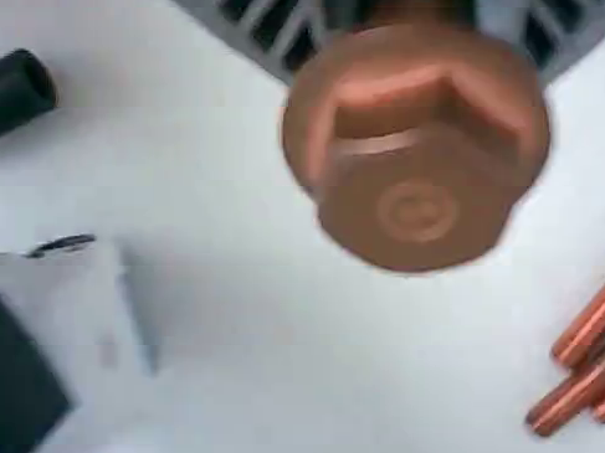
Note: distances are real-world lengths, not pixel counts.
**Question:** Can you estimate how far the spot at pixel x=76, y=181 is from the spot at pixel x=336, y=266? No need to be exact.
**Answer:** 15 centimeters

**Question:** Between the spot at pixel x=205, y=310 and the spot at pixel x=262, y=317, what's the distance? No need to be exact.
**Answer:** Close to 3 centimeters.

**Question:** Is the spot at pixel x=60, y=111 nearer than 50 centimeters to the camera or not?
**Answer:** yes

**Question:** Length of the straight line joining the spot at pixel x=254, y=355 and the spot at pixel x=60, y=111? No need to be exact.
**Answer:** I'd say 17 centimeters.

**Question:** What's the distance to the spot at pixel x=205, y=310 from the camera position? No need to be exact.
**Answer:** The camera is 31 centimeters from the spot at pixel x=205, y=310.

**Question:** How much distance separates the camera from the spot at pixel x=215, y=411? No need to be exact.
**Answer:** Roughly 30 centimeters from the viewpoint.

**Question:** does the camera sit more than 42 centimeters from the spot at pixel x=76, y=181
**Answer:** no

